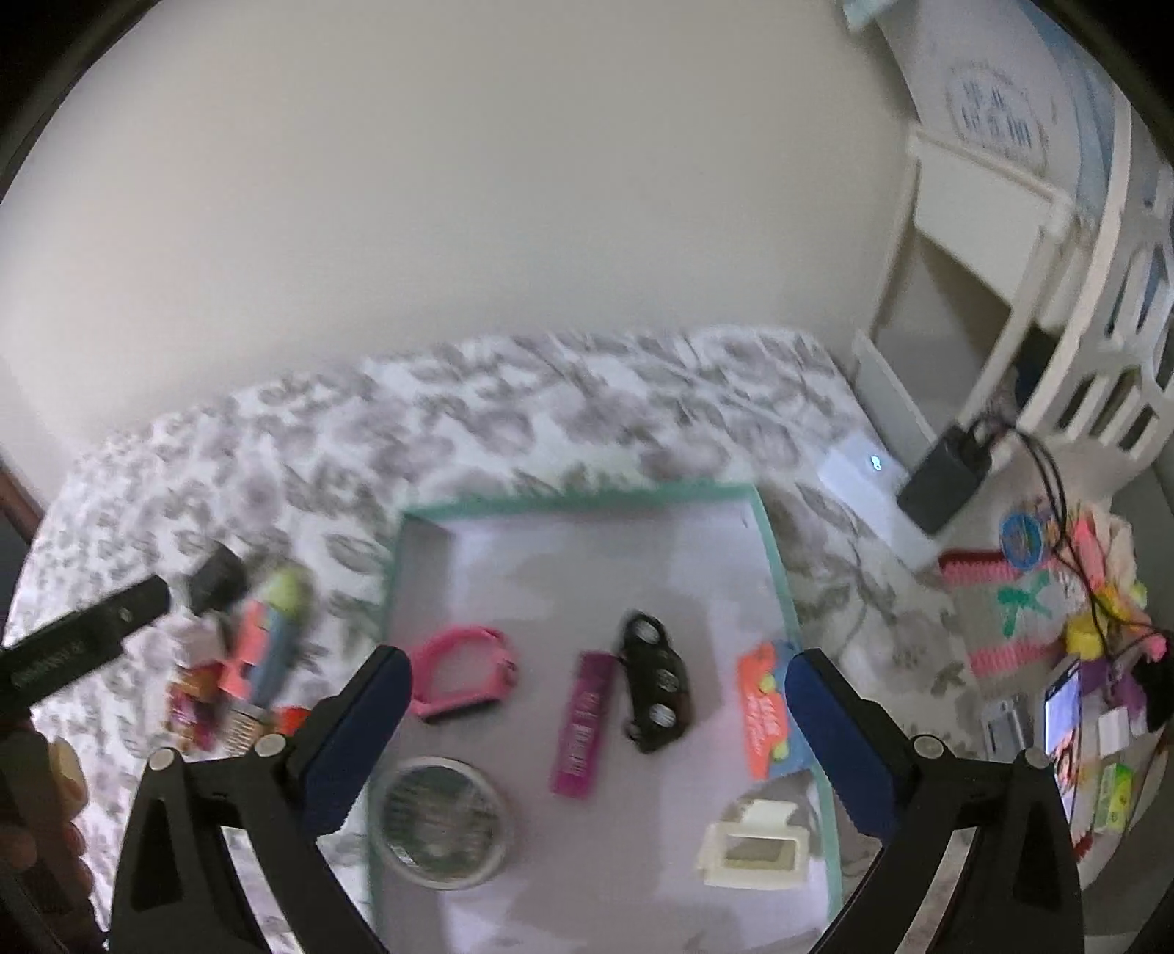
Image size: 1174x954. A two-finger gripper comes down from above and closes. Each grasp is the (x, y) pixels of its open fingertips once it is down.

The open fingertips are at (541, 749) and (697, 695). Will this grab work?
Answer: Yes

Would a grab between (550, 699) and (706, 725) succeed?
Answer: Yes

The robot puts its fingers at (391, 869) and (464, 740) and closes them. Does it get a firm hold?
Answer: Yes

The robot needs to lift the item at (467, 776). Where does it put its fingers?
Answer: [[434, 745], [472, 900]]

